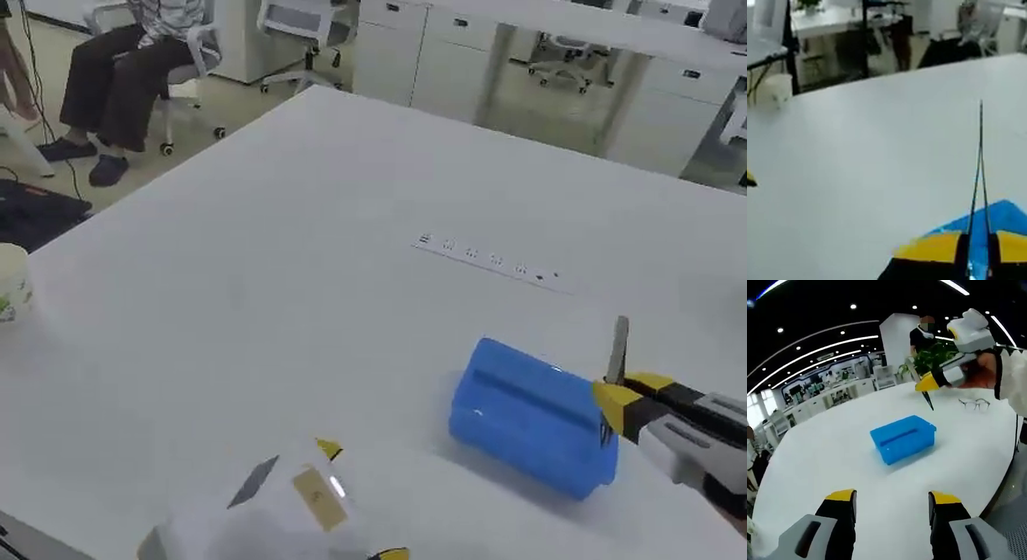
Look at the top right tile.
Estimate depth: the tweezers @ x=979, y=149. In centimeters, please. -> 48.2 cm
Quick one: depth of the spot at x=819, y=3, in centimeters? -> 287.5 cm
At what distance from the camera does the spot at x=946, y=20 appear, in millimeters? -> 3930 mm
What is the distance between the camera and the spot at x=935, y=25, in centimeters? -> 420.7 cm
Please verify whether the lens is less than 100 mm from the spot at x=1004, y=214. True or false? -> false
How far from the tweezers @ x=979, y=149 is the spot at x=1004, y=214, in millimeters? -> 200 mm
